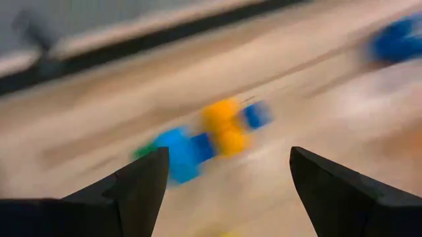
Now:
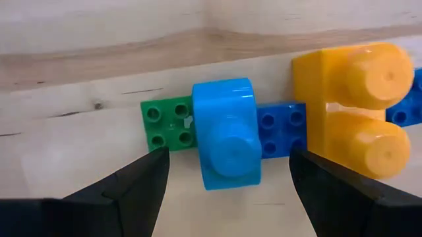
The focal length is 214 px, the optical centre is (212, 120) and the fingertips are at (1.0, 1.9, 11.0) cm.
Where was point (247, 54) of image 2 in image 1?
[175, 116]
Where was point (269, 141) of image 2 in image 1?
[198, 152]
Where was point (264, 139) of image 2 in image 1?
[196, 152]
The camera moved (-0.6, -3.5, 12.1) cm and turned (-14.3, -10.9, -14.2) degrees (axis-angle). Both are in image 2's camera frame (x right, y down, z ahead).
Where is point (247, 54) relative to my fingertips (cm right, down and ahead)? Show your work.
Match in image 1: (175, 116)
Lens distortion: small, but there's too little parallax to triangulate reliably
Depth by eye ≈ 14.0 cm
Right of the camera = (x − centre x) × depth ÷ focal length = (247 − 212) × 14.0 ÷ 214 = 2.3 cm
Down from the camera = (y − centre y) × depth ÷ focal length = (54 − 120) × 14.0 ÷ 214 = -4.3 cm
From the fingertips = (right, down, depth) − fingertips = (2.3, -4.3, 14.0) − (1.0, 1.9, 11.0) = (1.3, -6.2, 3.0) cm
Between the fingers? no
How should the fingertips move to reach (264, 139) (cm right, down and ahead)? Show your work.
Match in image 1: (196, 152)
Lens distortion: small
Without the rotation = (196, 152) rotated by (14.3, 10.9, 14.2) degrees = (236, 99)
Parallax in y = 99 − 139 = -40 px
Pixels from centre = 99 − 120 = -21 px
Depth = (focal length × move down − pixels from centre × move ahead) ÷ parallax = (214 × (-3.5) − (-21) × 12.1) ÷ (-40) = (-749 − (-254.1)) ÷ (-40) = -494.9 ÷ (-40) = 12.4 cm
Right of the camera = (x − centre x) × depth ÷ focal length = (264 − 212) × 12.4 ÷ 214 = 3.0 cm
Down from the camera = (y − centre y) × depth ÷ focal length = (139 − 120) × 12.4 ÷ 214 = 1.1 cm
From the fingertips = (right, down, depth) − fingertips = (3.0, 1.1, 12.4) − (1.0, 1.9, 11.0) = (2.0, -0.8, 1.4) cm
Between the fingers? no
